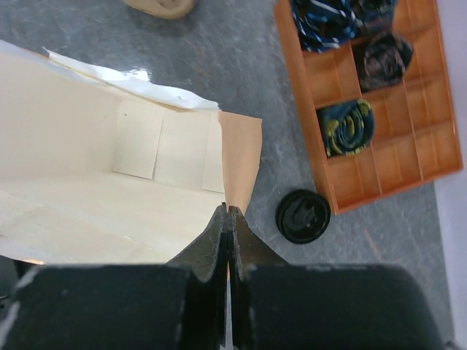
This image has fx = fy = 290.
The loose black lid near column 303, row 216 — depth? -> 0.475 metres.
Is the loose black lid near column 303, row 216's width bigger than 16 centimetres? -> No.
